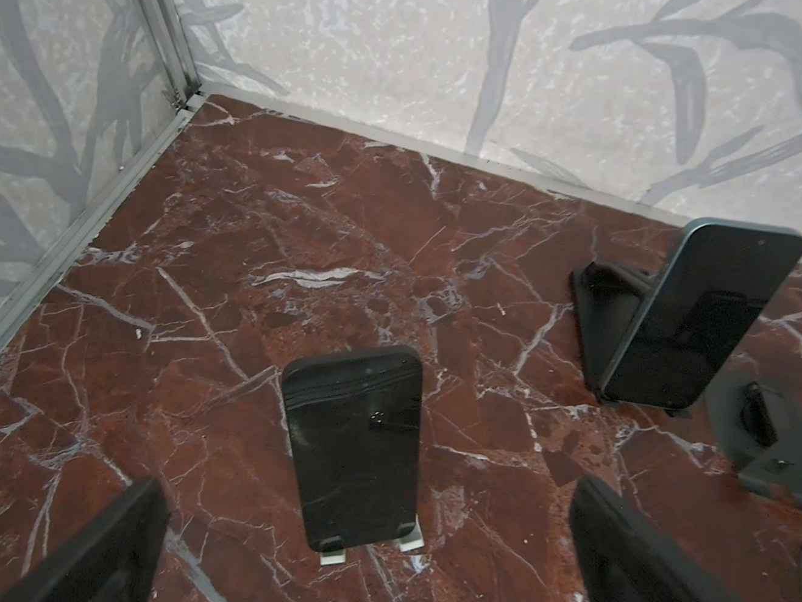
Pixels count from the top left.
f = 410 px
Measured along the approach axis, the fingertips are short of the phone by 4 inches.
